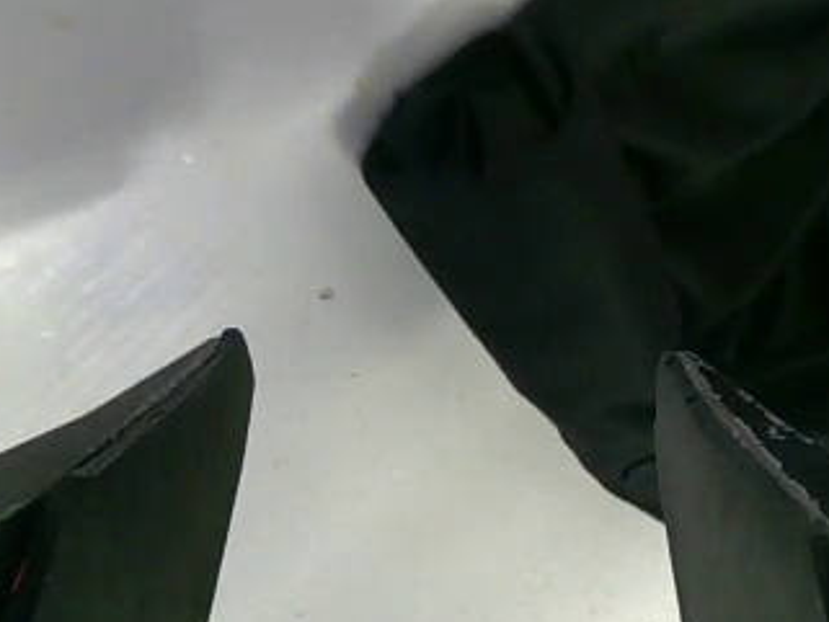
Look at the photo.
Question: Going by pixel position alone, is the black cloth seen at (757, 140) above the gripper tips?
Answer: Yes.

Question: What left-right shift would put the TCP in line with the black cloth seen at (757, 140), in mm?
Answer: 71 mm right, approximately.

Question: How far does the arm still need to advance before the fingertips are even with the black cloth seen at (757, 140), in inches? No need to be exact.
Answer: Looks like 4 in.

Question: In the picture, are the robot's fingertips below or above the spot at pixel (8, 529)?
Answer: In the picture, the robot's fingertips are above the spot at pixel (8, 529).

